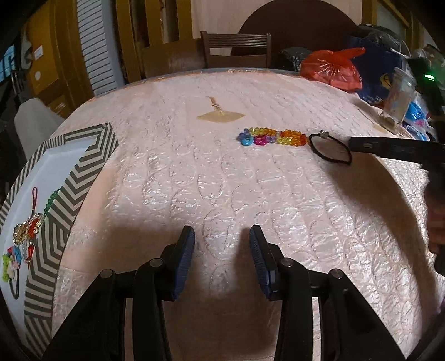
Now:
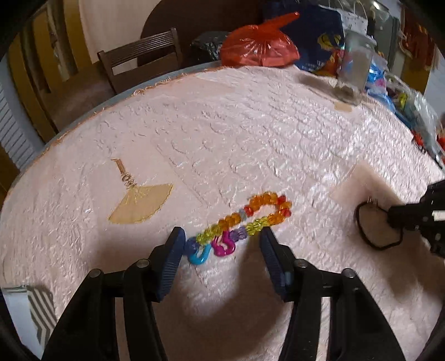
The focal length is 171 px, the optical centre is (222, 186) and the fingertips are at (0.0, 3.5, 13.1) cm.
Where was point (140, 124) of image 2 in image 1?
[231, 87]
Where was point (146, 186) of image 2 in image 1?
[228, 111]
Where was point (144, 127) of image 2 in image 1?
[233, 89]
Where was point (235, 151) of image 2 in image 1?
[288, 115]
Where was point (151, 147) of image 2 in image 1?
[236, 98]
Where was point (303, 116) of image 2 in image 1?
[342, 118]
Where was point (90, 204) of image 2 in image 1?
[183, 110]
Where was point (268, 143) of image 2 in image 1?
[309, 119]
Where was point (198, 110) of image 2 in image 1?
[273, 92]
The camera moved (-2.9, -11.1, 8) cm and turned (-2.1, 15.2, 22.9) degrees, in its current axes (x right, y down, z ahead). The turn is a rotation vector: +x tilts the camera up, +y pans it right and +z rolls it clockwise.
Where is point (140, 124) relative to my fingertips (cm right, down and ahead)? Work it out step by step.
In image 1: (231, 87)
Lens distortion: too large to triangulate
Depth ≈ 23.4 cm
Right of the camera ≈ -13.0 cm
Down from the camera ≈ -9.7 cm
Offset = (right, down, depth) − fingertips = (-13.0, -9.7, 23.4) − (0.0, 3.5, 13.1) = (-13.0, -13.2, 10.3) cm
Would closing now pinch that exact spot? no
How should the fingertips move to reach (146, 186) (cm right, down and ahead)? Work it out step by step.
In image 1: (228, 111)
Lens distortion: too large to triangulate
Depth ≈ 16.1 cm
Right of the camera ≈ -7.7 cm
Down from the camera ≈ 0.0 cm
Offset = (right, down, depth) − fingertips = (-7.7, 0.0, 16.1) − (0.0, 3.5, 13.1) = (-7.7, -3.5, 3.0) cm
Would closing now pinch that exact spot? no
